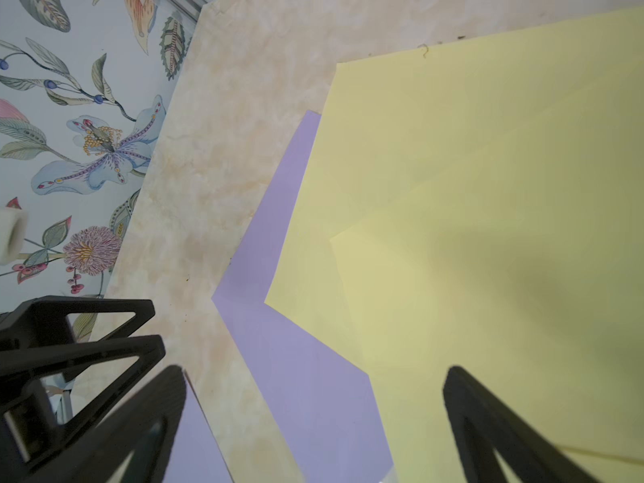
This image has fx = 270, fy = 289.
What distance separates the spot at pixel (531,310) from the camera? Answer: 12.6 centimeters.
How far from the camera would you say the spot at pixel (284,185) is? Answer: 24.5 centimeters.
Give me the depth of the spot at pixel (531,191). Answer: 13.4 centimeters.
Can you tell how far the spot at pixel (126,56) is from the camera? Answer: 42.7 centimeters.
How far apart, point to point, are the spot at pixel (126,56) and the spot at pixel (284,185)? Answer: 41.5 centimeters.
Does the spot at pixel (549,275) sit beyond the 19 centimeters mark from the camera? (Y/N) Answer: N.
